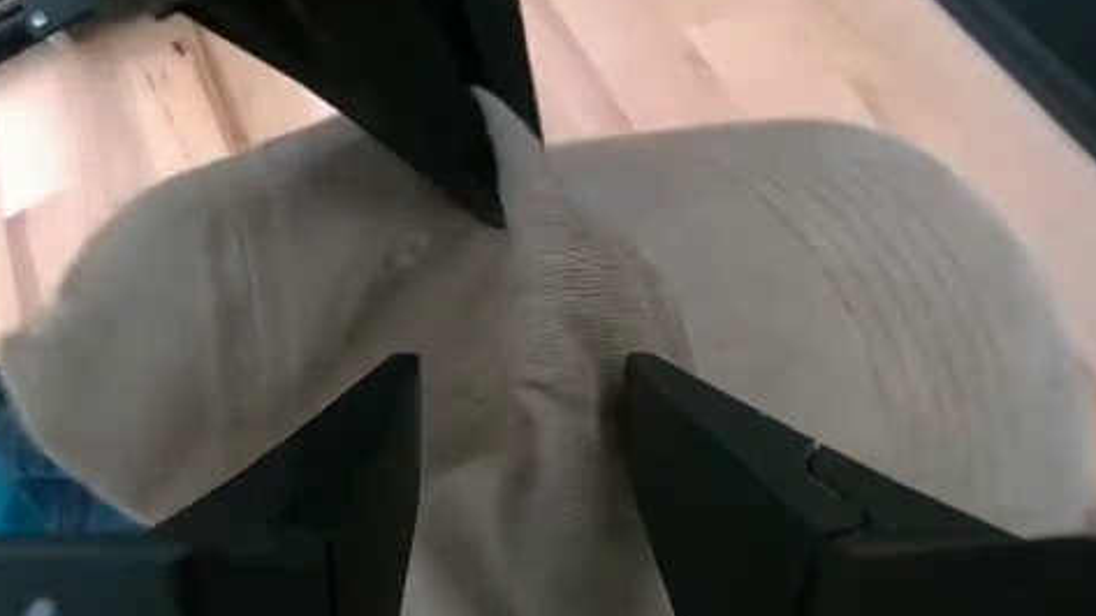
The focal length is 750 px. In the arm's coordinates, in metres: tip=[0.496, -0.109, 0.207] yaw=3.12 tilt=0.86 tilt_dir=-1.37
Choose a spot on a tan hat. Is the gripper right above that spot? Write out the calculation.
Tan hat: pixel (779, 253)
Spot straight below the gripper: (538, 411)
Error right in the picture ~ 0.044 m
Error up in the picture ~ 0.034 m
Picture right, in the arm's axes = (cos(yaw), sin(yaw)) = (cos(3.12), sin(3.12)) = (-1.000, 0.022)
Picture up, in the arm's axes = (-sin(yaw), cos(yaw)) = (-0.022, -1.000)
Move = error right * picture right + error up * picture up = 0.044 * (-1.000, 0.022) + 0.034 * (-0.022, -1.000) = (-0.045, -0.033) m
Goal = tip + move = (0.496, -0.109) + (-0.045, -0.033) = (0.451, -0.142) m
Distance to move = sqrt((-0.045)**2 + (-0.033)**2) = 0.056 m
Lined up (within 0.02 m)? 0.056 >= 0.02, so no
